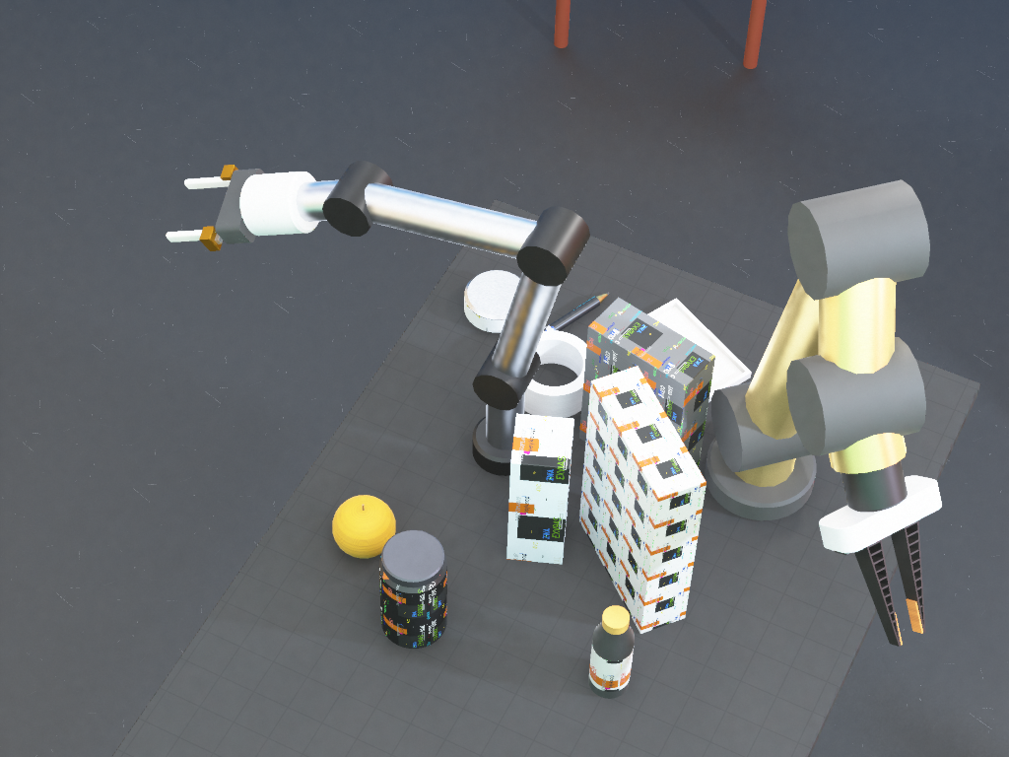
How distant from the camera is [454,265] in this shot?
2.96 metres

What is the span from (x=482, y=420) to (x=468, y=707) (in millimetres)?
387

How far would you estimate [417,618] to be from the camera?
8.295ft

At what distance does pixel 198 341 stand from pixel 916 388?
6.462 feet

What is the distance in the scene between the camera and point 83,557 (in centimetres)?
368.0

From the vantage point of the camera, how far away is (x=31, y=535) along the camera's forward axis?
370.4 centimetres

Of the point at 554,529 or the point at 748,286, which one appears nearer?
the point at 554,529

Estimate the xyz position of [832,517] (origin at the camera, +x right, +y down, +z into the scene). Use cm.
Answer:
(34.0, 14.5, 231.2)

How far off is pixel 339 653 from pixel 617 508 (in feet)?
1.19

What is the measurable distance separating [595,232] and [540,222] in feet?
5.70

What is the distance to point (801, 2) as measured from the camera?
4564 millimetres

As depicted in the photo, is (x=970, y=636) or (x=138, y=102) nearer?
(x=970, y=636)

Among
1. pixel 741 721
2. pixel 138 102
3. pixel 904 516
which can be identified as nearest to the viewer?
pixel 904 516

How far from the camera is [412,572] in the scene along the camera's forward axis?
2481 mm

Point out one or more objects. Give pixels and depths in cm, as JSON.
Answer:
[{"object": "marker", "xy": [576, 313], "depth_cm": 289.1}, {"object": "jar", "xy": [413, 588], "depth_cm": 248.7}]

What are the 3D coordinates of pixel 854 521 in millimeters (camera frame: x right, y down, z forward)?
(359, 147, 2286)

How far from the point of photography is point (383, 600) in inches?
99.78

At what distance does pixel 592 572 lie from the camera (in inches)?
104.61
